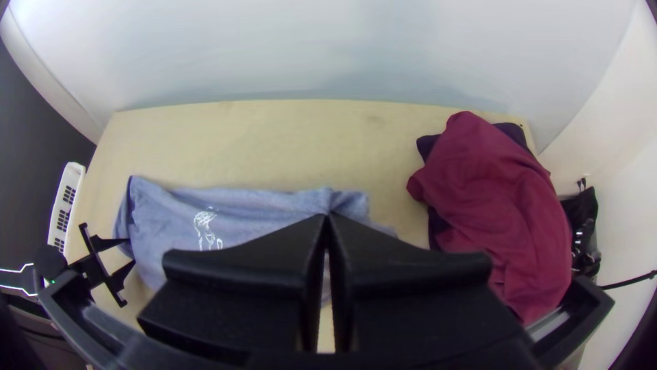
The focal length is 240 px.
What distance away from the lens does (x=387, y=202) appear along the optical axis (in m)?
0.316

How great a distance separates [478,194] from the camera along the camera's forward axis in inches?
9.25

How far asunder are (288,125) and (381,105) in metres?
0.165

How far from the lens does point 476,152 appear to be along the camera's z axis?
0.245 meters

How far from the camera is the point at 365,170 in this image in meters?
0.343

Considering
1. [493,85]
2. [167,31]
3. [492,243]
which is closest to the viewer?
[492,243]

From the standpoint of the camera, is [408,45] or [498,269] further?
[408,45]

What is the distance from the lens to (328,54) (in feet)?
1.291

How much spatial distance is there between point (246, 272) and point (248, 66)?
46.7 cm

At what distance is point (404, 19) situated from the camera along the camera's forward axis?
309 millimetres

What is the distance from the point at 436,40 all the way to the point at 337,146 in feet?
0.810

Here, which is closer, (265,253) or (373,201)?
(265,253)

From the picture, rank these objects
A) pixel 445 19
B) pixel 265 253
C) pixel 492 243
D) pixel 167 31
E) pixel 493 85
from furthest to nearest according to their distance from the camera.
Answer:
1. pixel 493 85
2. pixel 167 31
3. pixel 445 19
4. pixel 492 243
5. pixel 265 253

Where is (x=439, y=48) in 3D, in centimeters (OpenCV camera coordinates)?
(19.0, -18.7, 34.5)

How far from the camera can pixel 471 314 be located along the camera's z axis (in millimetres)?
30

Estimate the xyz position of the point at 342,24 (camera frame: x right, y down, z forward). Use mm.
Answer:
(21, -212, 334)

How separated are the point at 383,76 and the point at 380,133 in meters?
0.130

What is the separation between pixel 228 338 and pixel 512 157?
319 millimetres

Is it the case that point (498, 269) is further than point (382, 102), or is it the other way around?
point (382, 102)

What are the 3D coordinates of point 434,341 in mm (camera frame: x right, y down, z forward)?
(17, 29, 26)

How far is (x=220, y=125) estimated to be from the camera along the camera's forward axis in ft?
1.420

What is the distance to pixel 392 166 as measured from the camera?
34.0 centimetres

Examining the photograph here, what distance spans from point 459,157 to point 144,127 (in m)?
0.699
